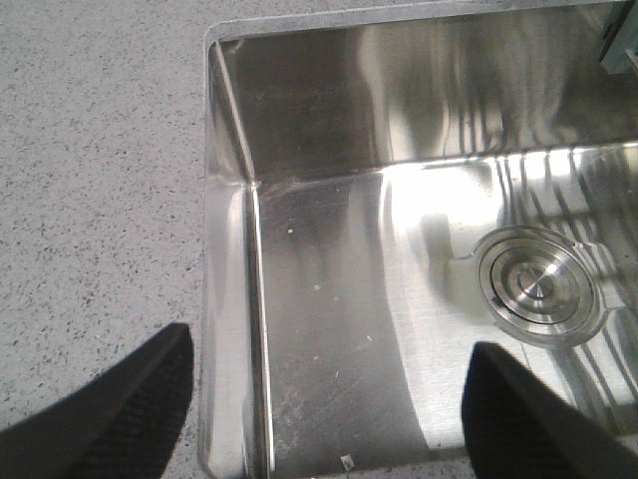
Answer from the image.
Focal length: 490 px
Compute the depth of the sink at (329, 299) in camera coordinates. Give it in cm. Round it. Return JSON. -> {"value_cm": 49}
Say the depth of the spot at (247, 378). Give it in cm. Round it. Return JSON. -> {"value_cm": 42}
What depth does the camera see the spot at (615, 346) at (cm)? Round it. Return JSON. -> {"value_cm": 48}
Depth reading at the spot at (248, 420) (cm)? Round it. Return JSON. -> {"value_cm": 38}
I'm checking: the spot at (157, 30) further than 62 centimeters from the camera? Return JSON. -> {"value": false}
